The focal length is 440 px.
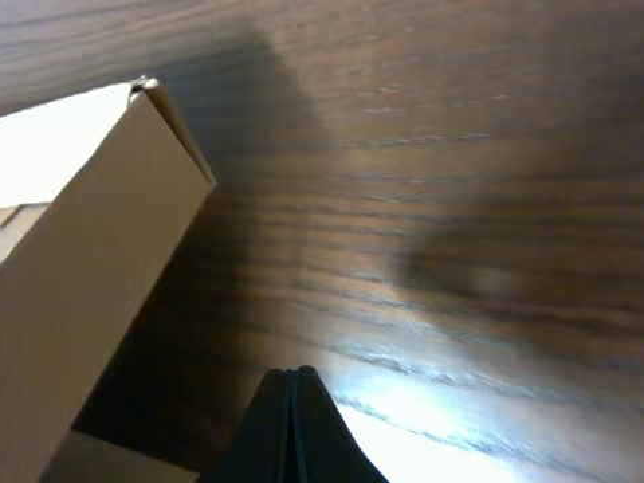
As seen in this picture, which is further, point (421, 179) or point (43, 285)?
point (421, 179)

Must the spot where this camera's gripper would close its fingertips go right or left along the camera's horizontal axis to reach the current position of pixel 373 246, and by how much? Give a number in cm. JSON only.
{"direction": "right", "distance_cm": 2.3}

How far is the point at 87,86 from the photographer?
0.200 metres

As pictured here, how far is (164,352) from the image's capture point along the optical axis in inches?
6.96

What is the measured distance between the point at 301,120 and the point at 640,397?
12.2cm

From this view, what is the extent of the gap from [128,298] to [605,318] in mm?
122

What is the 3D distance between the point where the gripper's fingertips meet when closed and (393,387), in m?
0.050

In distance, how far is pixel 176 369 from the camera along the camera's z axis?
0.570ft

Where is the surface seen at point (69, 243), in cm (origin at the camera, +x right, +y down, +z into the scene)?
(-5.9, 0.0, 9.7)

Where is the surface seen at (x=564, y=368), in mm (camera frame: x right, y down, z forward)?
(62, 33, 116)

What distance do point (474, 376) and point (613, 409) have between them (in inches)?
1.27

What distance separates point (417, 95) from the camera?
13.2 cm

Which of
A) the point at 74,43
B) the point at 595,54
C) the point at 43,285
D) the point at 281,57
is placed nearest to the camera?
the point at 43,285

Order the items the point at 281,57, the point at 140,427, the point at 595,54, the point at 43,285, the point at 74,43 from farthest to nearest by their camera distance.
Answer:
the point at 74,43, the point at 140,427, the point at 281,57, the point at 595,54, the point at 43,285

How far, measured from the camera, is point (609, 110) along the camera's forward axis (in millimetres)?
112

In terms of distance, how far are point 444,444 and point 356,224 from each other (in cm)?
7.0

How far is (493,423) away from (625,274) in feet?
0.169

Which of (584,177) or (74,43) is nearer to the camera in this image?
(584,177)

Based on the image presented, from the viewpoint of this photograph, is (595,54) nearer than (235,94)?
Yes

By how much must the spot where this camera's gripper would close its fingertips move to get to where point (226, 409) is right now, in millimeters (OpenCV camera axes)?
(-30, 29, 68)

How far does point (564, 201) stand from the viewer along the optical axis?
0.116 metres

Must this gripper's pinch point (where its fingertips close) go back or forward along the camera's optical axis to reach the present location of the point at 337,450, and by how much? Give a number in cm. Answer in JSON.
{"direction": "back", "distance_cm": 3.6}

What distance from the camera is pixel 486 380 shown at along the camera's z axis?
0.406ft

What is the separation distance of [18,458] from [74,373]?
1.9 centimetres

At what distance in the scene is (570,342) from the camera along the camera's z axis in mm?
115

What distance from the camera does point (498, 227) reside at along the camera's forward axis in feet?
0.404

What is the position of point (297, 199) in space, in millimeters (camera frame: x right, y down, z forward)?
(-9, -15, 150)
